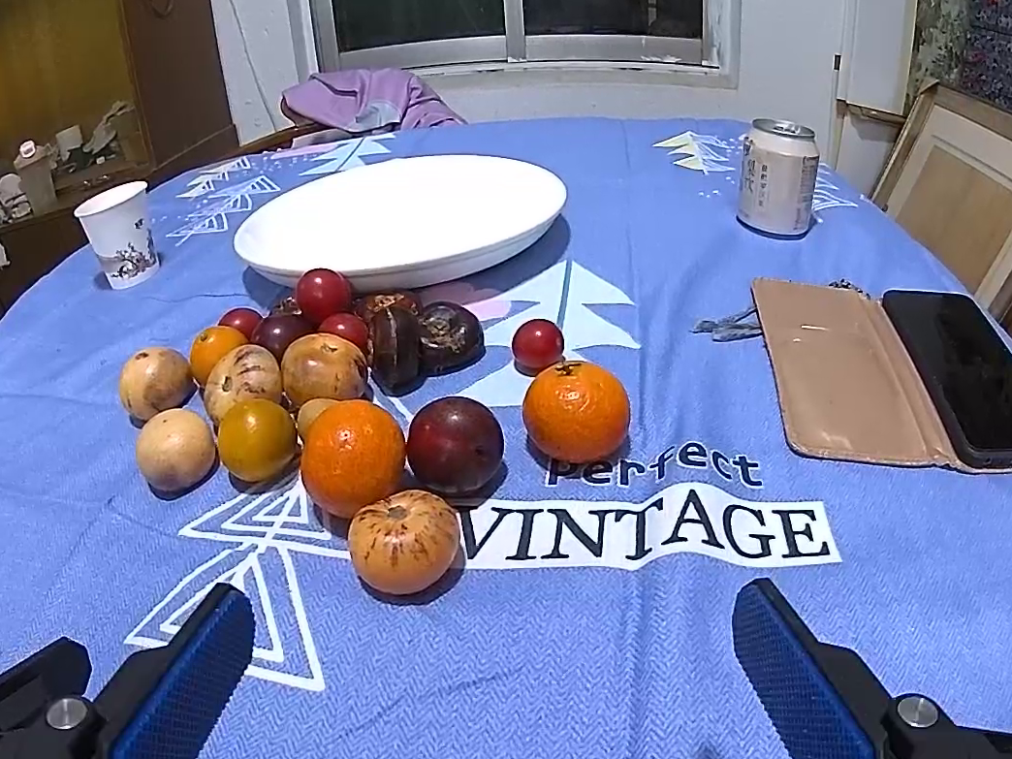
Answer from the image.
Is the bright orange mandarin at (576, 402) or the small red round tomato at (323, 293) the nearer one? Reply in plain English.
Out of the bright orange mandarin at (576, 402) and the small red round tomato at (323, 293), closest to the camera is the bright orange mandarin.
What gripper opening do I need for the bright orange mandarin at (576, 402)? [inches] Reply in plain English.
From the image, the width of the bright orange mandarin at (576, 402) is estimated at 1.8 inches.
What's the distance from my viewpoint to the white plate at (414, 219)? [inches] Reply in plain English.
The white plate at (414, 219) appears at a camera distance of 18.8 inches.
